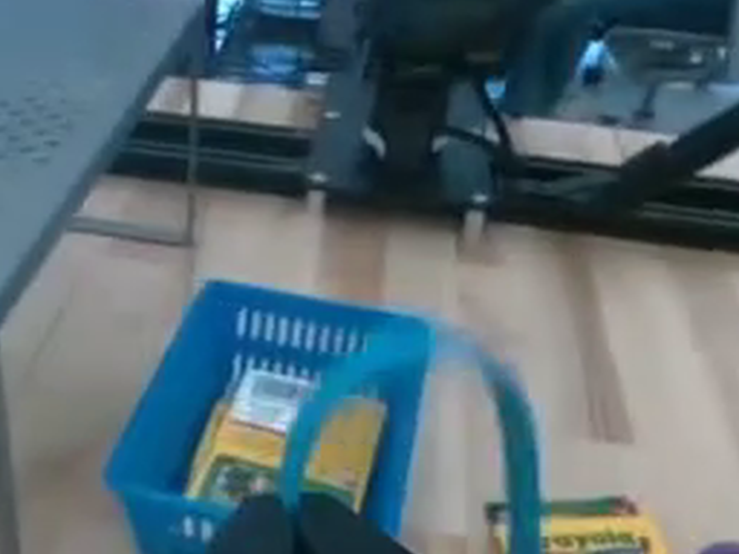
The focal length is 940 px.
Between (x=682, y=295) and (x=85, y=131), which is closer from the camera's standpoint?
(x=85, y=131)

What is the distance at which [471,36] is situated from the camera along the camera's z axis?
60.5 cm

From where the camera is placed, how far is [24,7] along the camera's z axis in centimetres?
48.4

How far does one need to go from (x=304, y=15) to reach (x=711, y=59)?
116.6cm

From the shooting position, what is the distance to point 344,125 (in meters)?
0.706

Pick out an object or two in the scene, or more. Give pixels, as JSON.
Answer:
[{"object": "thin blue rubber band", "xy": [518, 468]}]

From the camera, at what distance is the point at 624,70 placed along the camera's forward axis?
2271mm

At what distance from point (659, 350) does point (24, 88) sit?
0.381 metres

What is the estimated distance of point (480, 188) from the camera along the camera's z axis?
665mm

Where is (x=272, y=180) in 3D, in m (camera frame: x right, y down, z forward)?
(-0.071, -0.068, 0.671)

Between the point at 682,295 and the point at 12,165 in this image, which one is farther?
the point at 682,295

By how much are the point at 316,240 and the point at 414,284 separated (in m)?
0.075

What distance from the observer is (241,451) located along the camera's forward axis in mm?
411

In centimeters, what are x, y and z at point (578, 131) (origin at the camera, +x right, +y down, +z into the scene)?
(16.3, -11.5, 80.8)

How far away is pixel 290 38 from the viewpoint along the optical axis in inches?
112.65

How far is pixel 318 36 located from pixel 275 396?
2.413m

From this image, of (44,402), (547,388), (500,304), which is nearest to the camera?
(44,402)

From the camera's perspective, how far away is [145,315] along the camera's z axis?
0.529 metres
